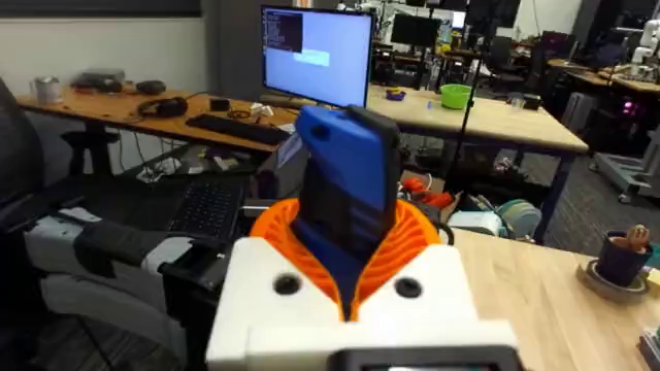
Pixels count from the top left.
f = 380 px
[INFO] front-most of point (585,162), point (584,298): Point (584,298)
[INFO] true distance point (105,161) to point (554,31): 5.84 m
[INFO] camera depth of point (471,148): 2.52 m
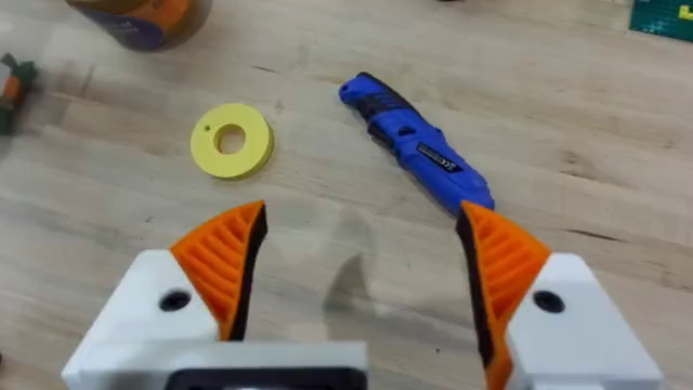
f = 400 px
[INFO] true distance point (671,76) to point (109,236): 0.66 m
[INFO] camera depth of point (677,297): 0.39 m
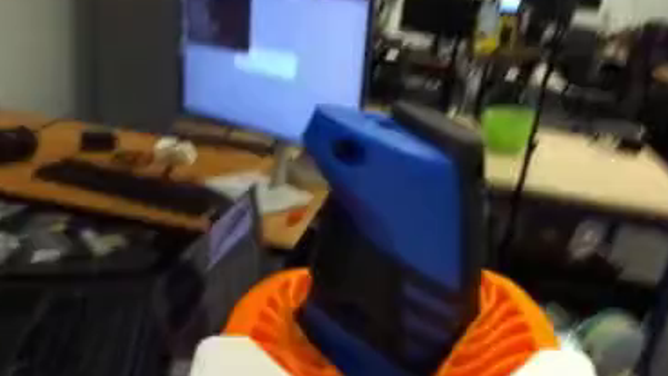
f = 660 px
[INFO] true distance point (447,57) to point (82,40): 2.79 m
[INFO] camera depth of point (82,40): 3.21 m
